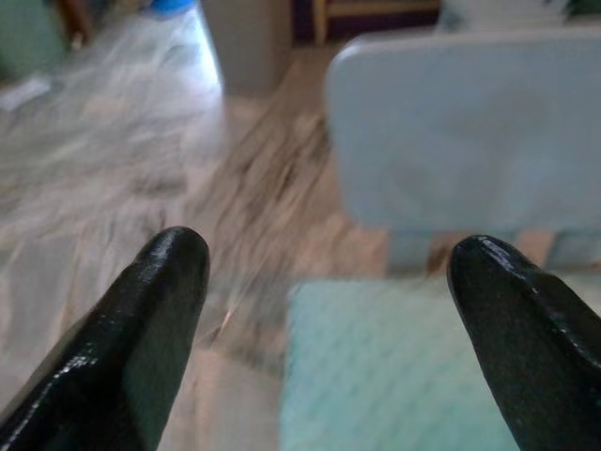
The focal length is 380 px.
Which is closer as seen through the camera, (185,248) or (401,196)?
(185,248)

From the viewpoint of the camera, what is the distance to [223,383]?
31.74 inches

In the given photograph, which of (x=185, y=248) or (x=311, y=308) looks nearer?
(x=185, y=248)

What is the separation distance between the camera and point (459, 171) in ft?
1.208

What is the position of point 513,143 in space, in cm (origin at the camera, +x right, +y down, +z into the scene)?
(18.8, -7.4, 34.6)

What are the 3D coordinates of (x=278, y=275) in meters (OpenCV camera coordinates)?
(-0.066, 0.125, 0.945)

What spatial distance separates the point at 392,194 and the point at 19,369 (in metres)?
0.922

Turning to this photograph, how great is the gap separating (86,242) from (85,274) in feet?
0.366

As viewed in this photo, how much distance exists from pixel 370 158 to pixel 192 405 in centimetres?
67.2

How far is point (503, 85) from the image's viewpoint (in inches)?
12.42

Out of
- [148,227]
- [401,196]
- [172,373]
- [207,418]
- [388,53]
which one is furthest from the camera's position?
[148,227]

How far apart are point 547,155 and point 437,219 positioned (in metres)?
0.115

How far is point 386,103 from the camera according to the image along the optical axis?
333 mm

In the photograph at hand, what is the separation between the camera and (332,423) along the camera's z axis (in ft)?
1.020

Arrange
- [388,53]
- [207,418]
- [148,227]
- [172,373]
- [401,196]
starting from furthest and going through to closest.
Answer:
[148,227]
[207,418]
[401,196]
[388,53]
[172,373]

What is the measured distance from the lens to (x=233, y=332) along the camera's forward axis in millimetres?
866

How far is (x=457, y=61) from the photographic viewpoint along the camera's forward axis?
30.7cm

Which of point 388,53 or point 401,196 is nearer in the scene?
point 388,53

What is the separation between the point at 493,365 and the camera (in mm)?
85

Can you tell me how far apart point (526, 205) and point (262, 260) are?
68.6 centimetres

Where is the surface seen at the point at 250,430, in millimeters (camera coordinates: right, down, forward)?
(-108, 405, 753)

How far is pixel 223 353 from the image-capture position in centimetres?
84.1

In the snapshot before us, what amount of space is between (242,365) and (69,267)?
558mm
